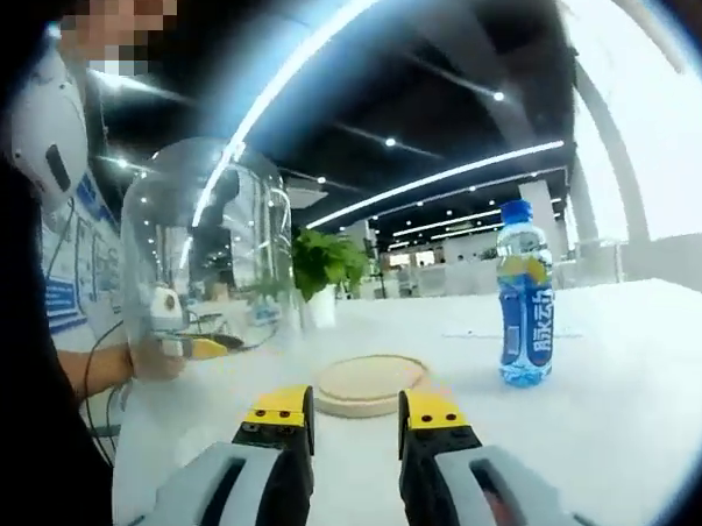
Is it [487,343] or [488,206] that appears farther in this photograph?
[488,206]

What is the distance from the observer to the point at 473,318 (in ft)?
1.92

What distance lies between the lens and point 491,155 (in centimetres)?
319.5

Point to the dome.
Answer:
[207,250]

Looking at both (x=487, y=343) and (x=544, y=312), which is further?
(x=487, y=343)

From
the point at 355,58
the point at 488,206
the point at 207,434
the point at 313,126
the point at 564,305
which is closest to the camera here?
the point at 207,434

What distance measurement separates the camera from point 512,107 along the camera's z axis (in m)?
2.14

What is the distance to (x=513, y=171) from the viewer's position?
358.0 centimetres

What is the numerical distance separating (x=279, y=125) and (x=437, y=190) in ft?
10.15

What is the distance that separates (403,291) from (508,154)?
326.1cm

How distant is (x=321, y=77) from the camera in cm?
197.4

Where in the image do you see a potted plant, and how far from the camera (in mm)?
(321, 269), 683 mm

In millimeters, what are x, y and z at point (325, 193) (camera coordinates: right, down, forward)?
(-442, -1193, 4137)

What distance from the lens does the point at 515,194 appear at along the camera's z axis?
435.7 centimetres

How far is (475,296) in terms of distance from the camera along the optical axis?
95.7 centimetres

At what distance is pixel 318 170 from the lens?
12.033ft

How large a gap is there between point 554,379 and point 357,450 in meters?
0.23

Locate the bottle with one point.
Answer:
[524, 297]

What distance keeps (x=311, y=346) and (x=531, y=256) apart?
0.48m

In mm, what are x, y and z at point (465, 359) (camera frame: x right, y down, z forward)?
(174, 147, 330)
